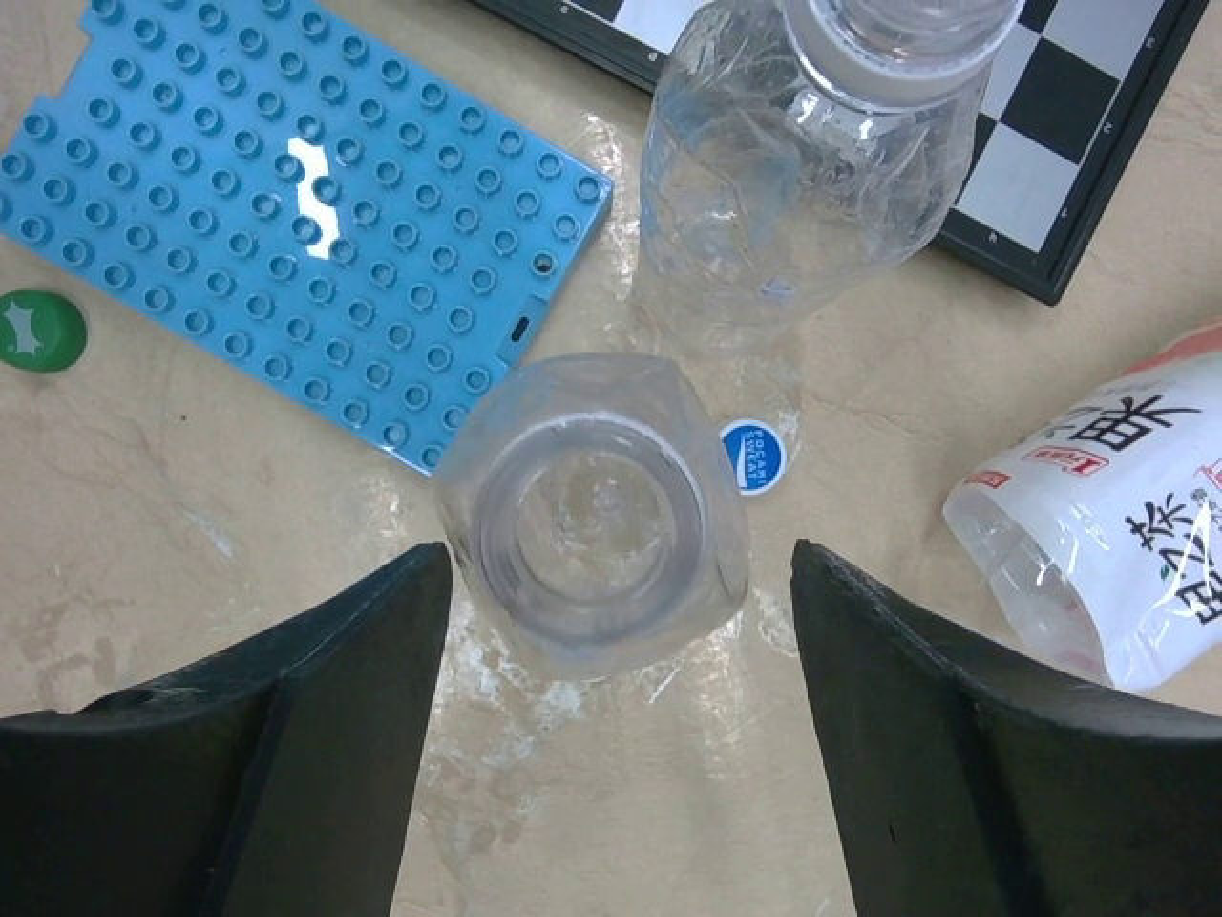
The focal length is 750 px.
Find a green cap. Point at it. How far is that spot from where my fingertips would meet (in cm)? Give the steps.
Where the fingertips would meet: pixel (618, 560), depth ≈ 14.9 cm
Green cap: pixel (44, 335), depth ≈ 26.9 cm
Ahead = object depth - fingertip depth = 26.9 - 14.9 = 12.0 cm
Right of the fingertips ≈ -20.9 cm
Down from the fingertips ≈ -6.7 cm
Straight-line distance = sqrt(ahead^2 + right^2 + down^2) = sqrt(12.0^2 + (-20.9)^2 + (-6.7)^2) = 25.0 cm
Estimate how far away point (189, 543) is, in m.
0.286
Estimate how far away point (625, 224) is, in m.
0.288
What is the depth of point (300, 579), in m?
0.289
